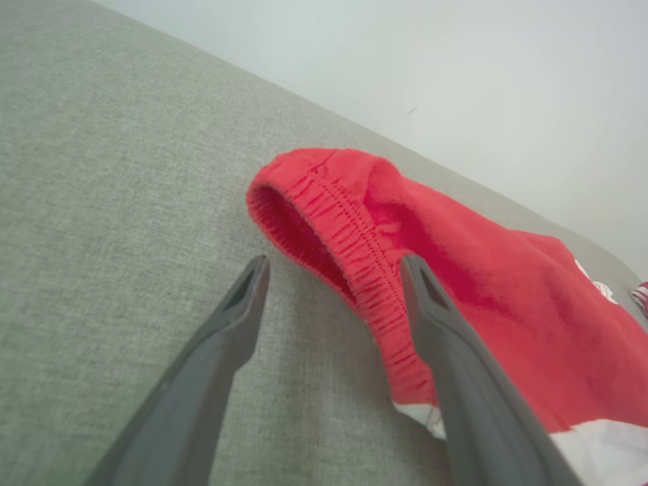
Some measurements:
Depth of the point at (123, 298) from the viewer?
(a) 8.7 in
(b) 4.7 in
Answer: b
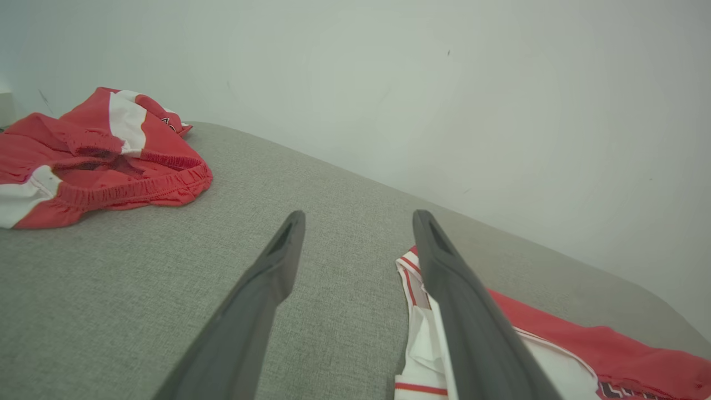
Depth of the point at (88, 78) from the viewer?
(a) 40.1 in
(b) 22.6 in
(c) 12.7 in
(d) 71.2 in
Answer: b
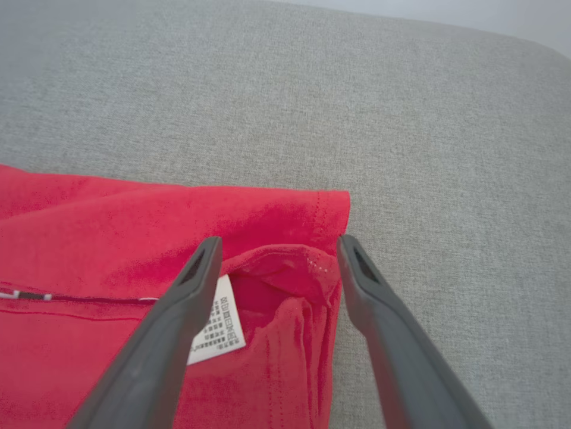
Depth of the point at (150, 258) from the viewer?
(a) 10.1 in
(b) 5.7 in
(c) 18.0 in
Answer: b
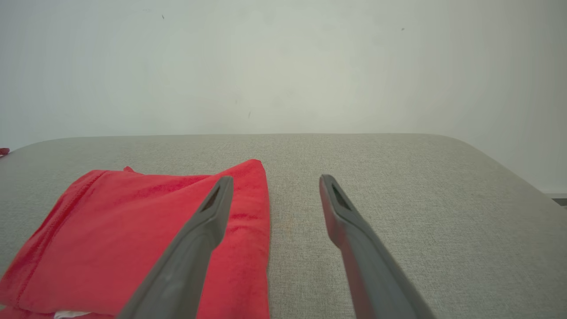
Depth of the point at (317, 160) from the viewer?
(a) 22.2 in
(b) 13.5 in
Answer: b
